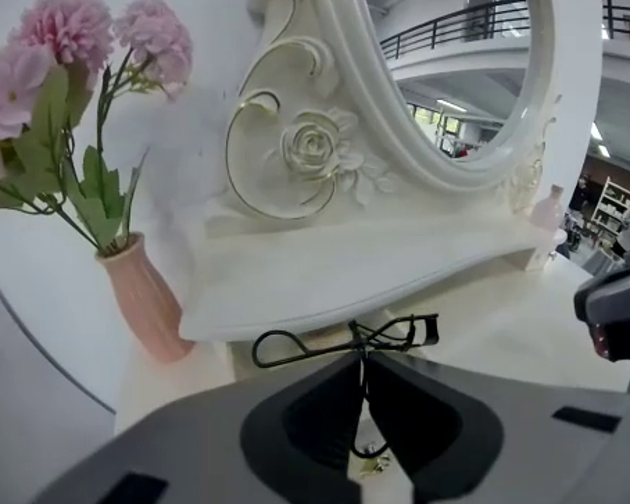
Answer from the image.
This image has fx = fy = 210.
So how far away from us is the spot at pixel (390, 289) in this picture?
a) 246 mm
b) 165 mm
b
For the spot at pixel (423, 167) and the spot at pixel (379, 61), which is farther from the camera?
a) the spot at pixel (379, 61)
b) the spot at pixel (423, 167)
b
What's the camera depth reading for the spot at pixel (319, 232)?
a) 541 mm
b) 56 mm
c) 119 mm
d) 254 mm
d
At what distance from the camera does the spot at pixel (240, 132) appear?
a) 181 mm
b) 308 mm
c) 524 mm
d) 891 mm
a
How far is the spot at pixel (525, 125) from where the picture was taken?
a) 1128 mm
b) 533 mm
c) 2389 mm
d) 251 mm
d
